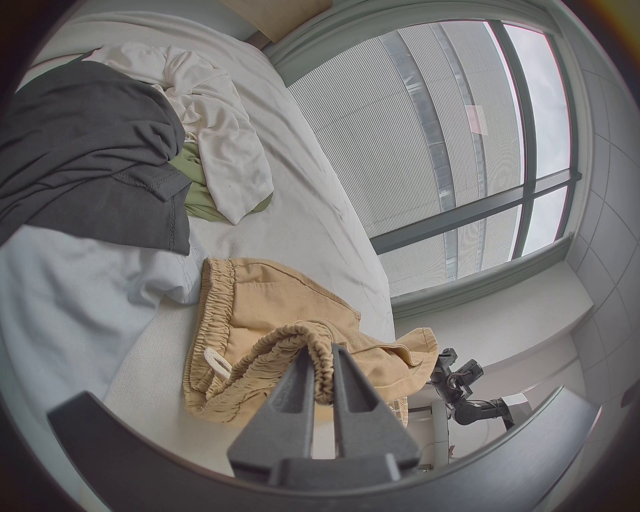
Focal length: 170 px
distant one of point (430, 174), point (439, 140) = Point (430, 174)
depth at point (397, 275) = 1.64 m
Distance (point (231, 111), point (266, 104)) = 0.33 m
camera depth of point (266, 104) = 0.40 m
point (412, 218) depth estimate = 1.33 m
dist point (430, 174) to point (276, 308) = 1.38 m
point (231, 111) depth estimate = 0.18 m
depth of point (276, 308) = 0.21 m
